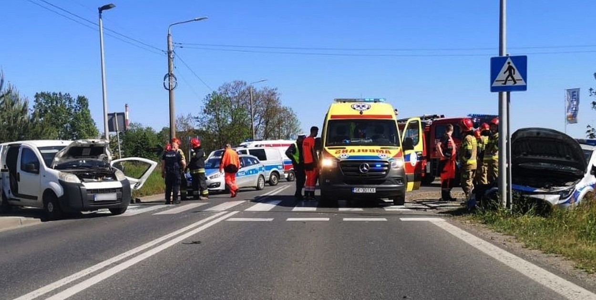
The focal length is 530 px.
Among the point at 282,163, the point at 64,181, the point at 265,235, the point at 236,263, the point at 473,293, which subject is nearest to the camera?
the point at 473,293

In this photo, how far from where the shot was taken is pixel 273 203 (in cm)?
1444

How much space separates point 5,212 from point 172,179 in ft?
14.0

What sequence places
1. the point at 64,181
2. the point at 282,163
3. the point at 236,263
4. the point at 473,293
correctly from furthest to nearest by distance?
the point at 282,163 > the point at 64,181 > the point at 236,263 > the point at 473,293

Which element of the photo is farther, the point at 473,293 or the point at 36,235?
the point at 36,235

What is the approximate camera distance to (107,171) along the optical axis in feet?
41.4

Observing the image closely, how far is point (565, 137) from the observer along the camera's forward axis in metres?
10.6

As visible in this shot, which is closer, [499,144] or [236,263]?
[236,263]

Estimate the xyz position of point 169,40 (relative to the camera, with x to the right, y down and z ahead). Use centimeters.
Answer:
(-633, -541, 2606)

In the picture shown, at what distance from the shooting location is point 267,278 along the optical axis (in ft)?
19.5

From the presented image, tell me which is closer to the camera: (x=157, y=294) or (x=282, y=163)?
(x=157, y=294)

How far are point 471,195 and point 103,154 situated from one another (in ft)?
30.1

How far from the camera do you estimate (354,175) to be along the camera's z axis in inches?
496

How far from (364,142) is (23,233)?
7894mm

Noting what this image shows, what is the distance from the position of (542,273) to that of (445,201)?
25.7ft

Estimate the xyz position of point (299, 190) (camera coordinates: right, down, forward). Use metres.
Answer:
(0.05, 1.16, 15.05)

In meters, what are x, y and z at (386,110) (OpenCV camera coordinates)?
(2.33, -1.05, 13.91)

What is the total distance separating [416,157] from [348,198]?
99.5 inches

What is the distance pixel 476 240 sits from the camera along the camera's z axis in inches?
323

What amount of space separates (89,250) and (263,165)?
1525 centimetres

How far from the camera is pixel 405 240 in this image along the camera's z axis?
8.27m

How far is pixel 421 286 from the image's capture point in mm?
5547

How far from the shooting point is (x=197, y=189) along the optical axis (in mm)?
16656
